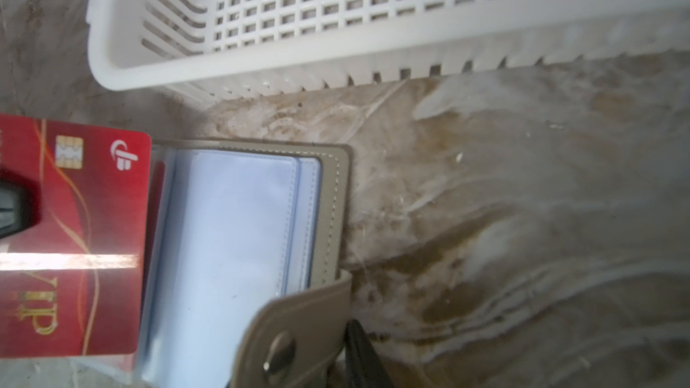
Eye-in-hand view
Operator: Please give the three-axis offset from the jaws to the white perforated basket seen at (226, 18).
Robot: To bring the fingertips to the white perforated basket, the gripper must move 4.1 centimetres left, 9.4 centimetres up and 8.8 centimetres forward.
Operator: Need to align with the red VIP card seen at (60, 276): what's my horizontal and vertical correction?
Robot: The end effector points straight at the red VIP card after shifting 9.5 centimetres left and 1.1 centimetres up.
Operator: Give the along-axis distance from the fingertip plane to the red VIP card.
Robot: In the gripper's forward direction, the gap from the tips to the red VIP card measures 1.4 centimetres.
